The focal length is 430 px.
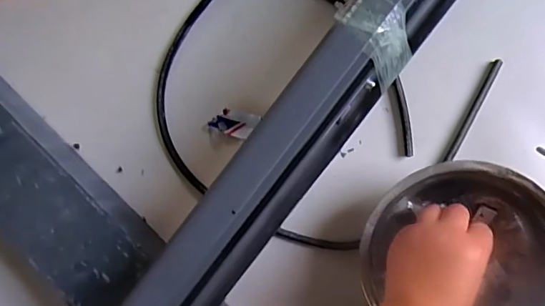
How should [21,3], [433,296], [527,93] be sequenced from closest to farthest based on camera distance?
1. [433,296]
2. [527,93]
3. [21,3]

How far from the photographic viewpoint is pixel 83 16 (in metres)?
0.548

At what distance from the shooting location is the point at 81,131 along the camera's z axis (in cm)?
51.7

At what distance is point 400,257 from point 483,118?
6.96 inches

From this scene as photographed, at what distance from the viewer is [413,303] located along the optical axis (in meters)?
0.334

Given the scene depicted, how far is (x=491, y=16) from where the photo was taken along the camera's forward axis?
44.3 cm

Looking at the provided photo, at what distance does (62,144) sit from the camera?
0.497 meters

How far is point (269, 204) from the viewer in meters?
0.378

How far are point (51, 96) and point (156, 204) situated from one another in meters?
0.197

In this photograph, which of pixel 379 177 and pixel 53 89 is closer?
pixel 379 177

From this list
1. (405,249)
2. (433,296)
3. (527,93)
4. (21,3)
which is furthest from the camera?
(21,3)

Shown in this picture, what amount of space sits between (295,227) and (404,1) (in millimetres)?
246

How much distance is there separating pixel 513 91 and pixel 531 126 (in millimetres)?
39

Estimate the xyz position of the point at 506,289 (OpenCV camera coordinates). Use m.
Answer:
(0.230, 0.134, 0.419)

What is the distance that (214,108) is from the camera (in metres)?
0.483

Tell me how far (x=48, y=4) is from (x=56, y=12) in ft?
0.042

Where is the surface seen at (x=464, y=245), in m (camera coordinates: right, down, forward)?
(0.159, 0.077, 0.353)

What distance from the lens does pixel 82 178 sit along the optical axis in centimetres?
46.5

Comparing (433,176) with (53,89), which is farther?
(53,89)

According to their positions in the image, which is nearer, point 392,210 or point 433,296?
point 433,296

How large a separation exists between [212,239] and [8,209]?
258 millimetres

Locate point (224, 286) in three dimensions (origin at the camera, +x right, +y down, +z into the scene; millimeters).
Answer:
(-45, 125, 402)

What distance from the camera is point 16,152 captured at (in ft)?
1.500
